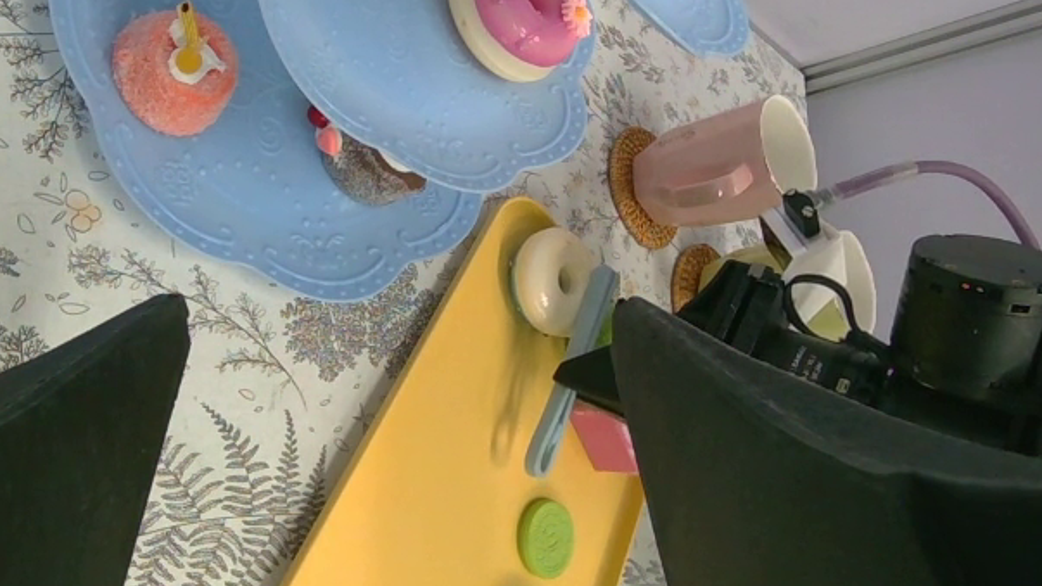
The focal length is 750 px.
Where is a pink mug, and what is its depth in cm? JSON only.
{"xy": [721, 165], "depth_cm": 50.6}
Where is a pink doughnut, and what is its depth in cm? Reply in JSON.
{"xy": [522, 18], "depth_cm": 31.5}
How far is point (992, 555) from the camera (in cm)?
5.4
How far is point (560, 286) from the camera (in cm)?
47.2
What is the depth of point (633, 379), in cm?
13.8
